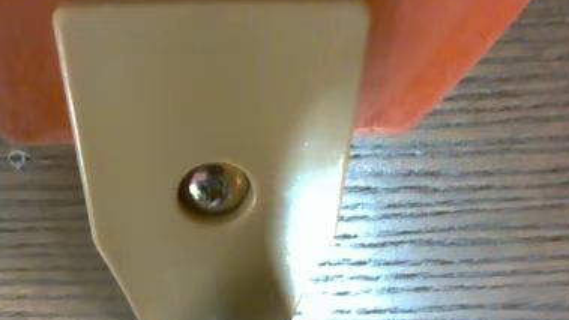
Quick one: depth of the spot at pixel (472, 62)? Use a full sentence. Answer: The spot at pixel (472, 62) appears at a camera distance of 7.5 cm.
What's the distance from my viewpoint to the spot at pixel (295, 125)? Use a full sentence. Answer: The spot at pixel (295, 125) appears at a camera distance of 6.2 cm.
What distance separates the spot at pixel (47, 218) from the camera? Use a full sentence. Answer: The estimated depth of the spot at pixel (47, 218) from the camera is 7.8 cm.
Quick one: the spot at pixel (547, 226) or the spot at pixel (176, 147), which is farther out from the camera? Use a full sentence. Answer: Of the two, the spot at pixel (176, 147) and the spot at pixel (547, 226), the farther is the spot at pixel (547, 226).
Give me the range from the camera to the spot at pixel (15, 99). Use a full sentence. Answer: The range from the camera to the spot at pixel (15, 99) is 6.4 cm.
